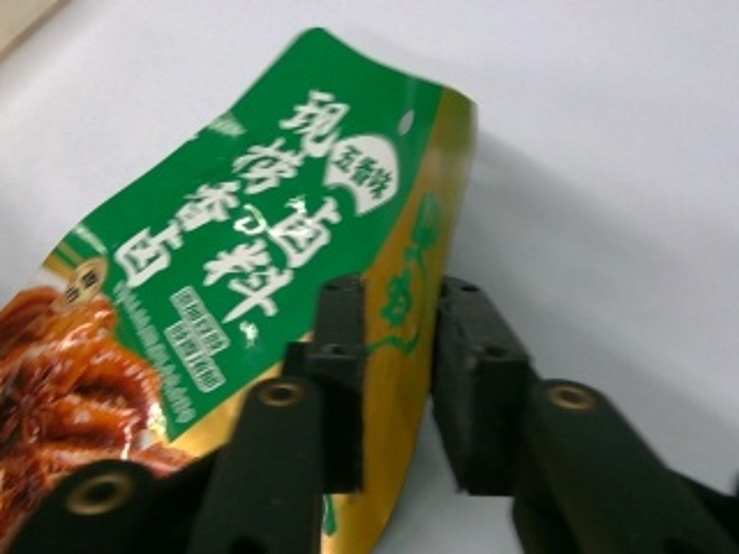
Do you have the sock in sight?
no
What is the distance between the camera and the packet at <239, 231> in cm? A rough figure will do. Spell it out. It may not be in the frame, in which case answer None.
seventeen centimetres
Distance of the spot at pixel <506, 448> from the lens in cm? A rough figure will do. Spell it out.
seven centimetres
